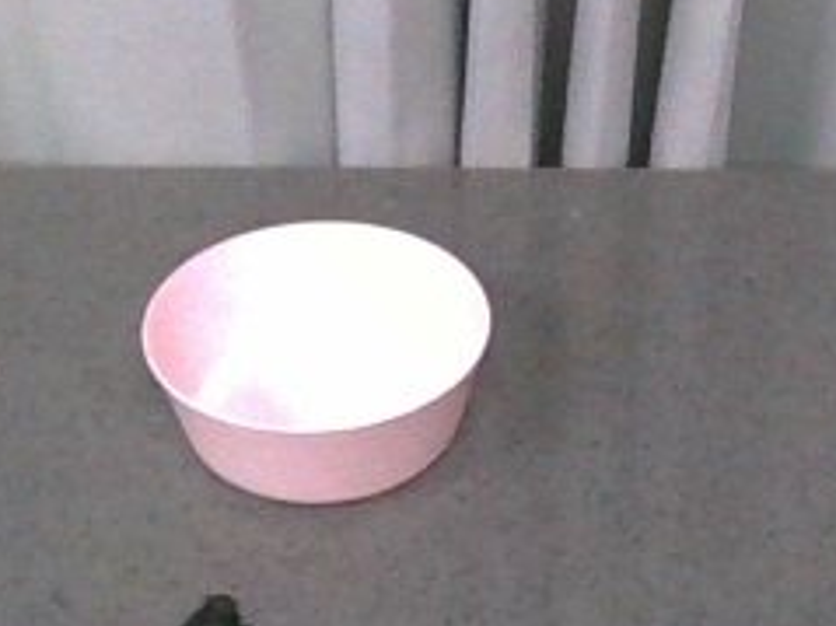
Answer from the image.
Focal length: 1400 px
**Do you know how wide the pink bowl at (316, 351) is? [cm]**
11.4 cm

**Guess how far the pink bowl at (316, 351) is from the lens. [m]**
0.538 m

